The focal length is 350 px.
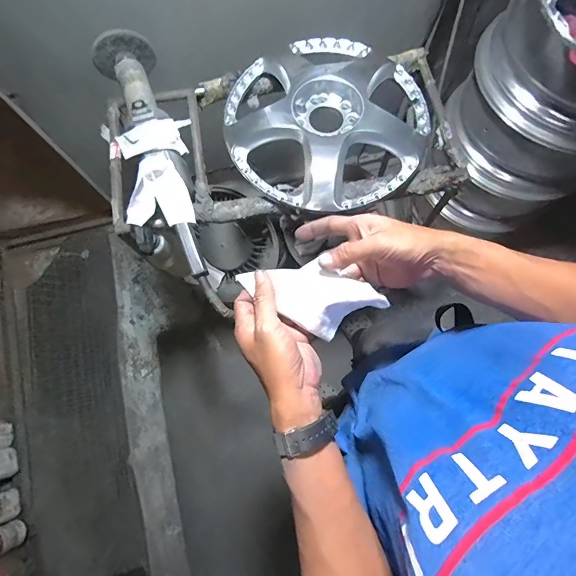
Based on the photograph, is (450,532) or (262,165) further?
(262,165)

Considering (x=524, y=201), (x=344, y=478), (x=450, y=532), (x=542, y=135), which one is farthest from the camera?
(x=524, y=201)

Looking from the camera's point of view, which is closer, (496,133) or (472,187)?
(496,133)

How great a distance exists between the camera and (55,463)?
1206mm

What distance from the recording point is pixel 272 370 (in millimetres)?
345

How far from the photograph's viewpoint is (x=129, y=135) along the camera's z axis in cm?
67.3

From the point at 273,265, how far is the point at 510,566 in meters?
1.00

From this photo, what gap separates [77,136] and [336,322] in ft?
3.33

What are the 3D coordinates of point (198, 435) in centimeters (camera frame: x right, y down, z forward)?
(-32.9, 54.6, 129.5)

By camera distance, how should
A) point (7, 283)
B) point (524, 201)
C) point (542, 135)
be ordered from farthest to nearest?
point (7, 283)
point (524, 201)
point (542, 135)

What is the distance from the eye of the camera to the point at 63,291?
1.40 m

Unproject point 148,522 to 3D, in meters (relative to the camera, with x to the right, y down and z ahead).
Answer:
(-0.462, 0.778, 1.157)

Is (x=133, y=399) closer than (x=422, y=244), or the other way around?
(x=422, y=244)

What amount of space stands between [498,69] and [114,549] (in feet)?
5.78

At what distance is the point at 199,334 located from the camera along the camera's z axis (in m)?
1.38

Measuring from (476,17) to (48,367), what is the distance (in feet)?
5.92

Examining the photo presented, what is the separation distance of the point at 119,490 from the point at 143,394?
317mm

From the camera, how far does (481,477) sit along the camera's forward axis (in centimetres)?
22.2

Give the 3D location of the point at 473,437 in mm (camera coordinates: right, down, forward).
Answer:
(142, 114, 260)

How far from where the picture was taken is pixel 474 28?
998mm

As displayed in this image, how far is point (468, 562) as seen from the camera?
7.39 inches

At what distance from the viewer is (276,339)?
1.131ft

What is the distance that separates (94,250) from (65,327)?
0.32 meters
